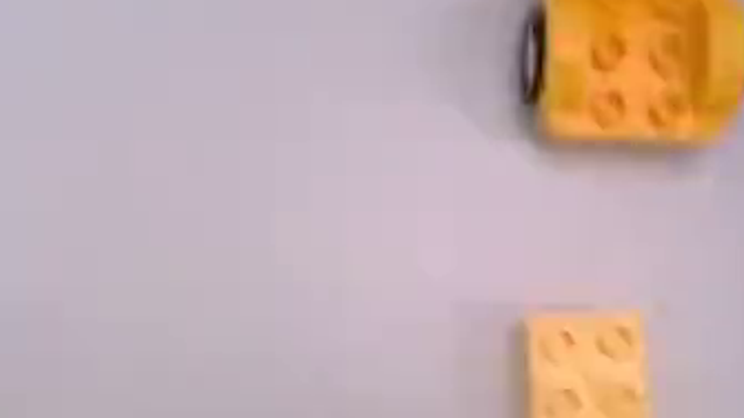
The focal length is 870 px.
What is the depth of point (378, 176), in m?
0.255
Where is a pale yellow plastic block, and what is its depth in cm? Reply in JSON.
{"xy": [587, 372], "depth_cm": 24.3}
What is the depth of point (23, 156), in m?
0.253
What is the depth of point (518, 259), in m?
0.255
